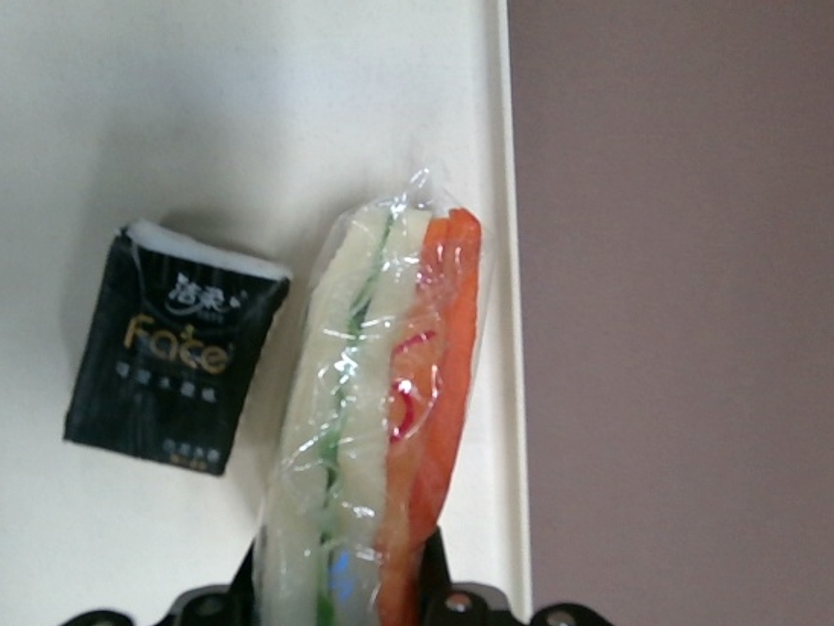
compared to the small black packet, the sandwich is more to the right in this shot.
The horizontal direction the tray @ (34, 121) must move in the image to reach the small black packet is right.
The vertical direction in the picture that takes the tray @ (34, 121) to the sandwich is down.
